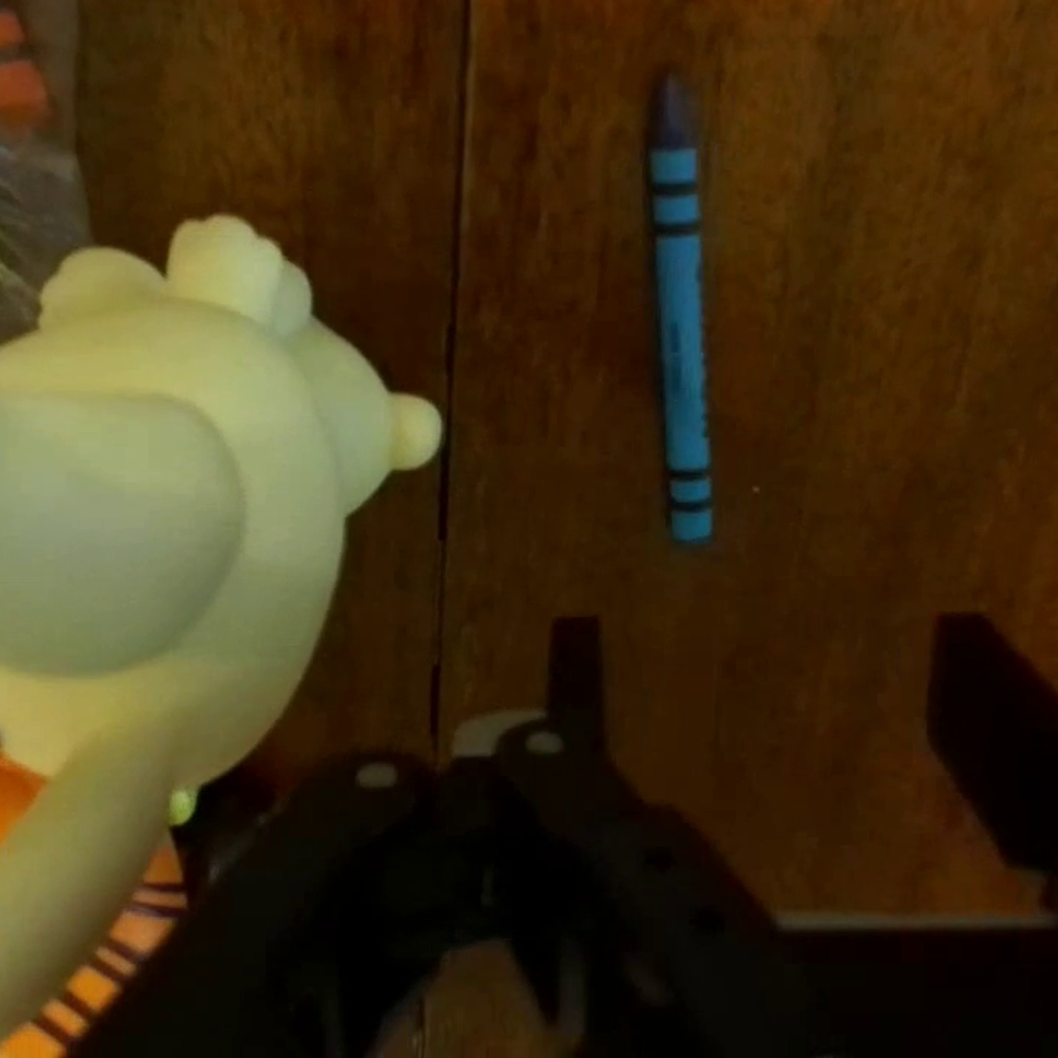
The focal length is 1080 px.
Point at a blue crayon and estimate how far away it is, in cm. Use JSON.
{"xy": [682, 324], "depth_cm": 19.8}
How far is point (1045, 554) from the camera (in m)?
0.229
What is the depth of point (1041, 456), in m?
0.219
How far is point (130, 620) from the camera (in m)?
0.109
